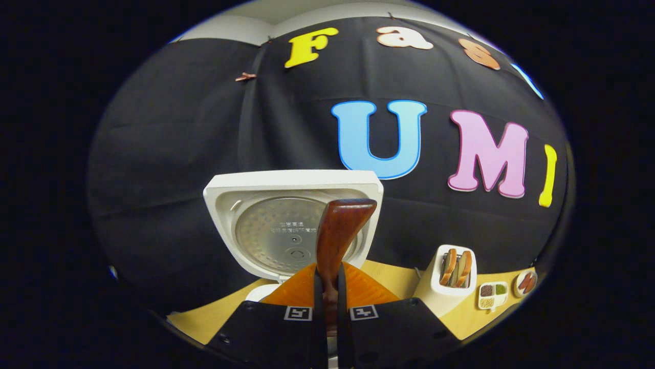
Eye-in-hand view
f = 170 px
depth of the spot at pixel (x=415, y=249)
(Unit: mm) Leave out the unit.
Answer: 543
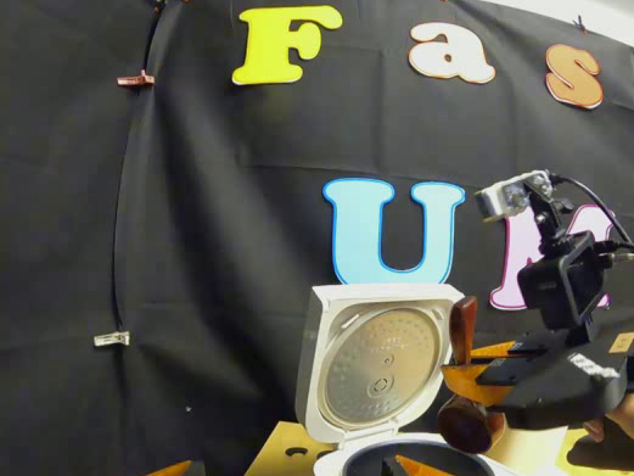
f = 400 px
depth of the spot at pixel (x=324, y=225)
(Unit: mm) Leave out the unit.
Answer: 876
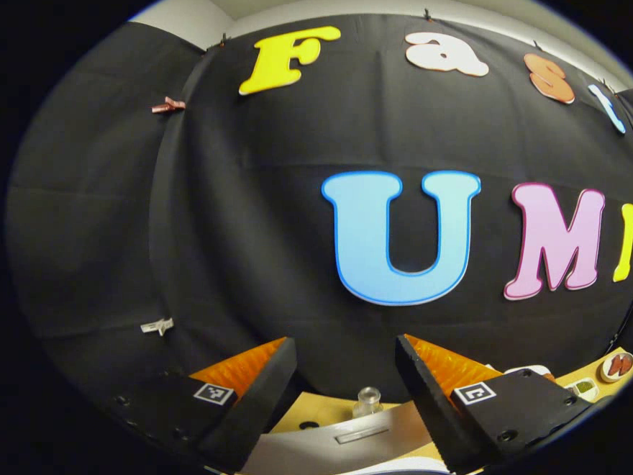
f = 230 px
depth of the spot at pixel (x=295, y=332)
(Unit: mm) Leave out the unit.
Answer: 479
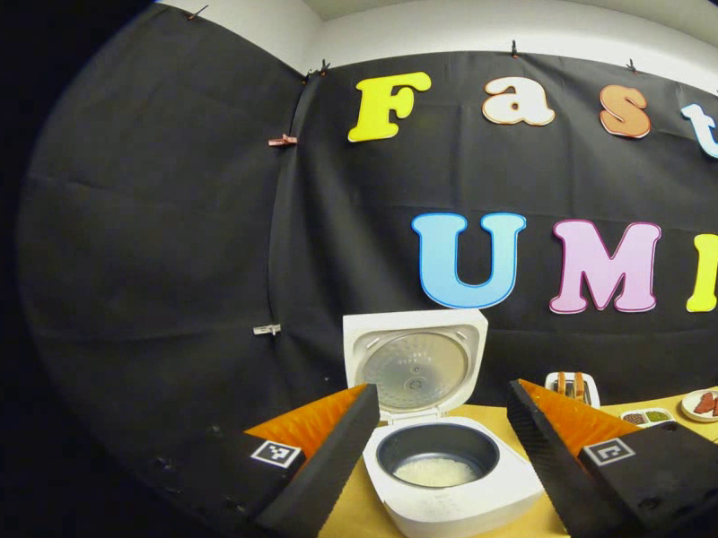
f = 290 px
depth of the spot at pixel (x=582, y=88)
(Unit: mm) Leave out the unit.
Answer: 543
